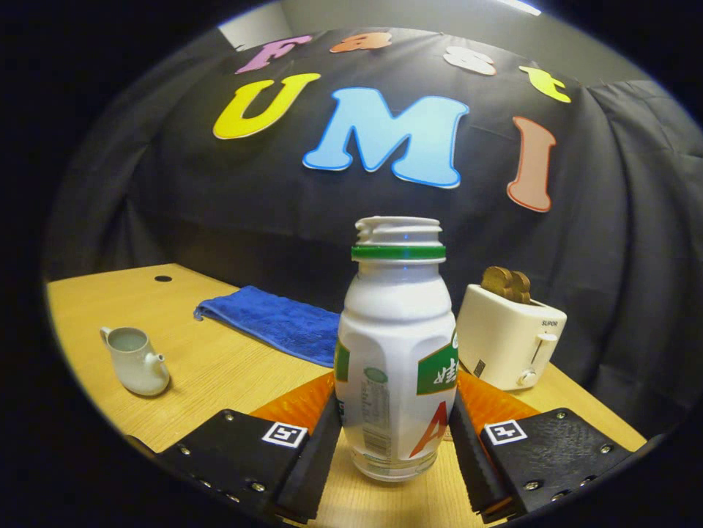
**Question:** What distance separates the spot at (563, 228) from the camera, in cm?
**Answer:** Depth: 40.6 cm.

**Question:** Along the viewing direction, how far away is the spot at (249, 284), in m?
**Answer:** 0.572 m, roughly.

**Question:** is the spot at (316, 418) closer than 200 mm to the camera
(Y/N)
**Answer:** Y

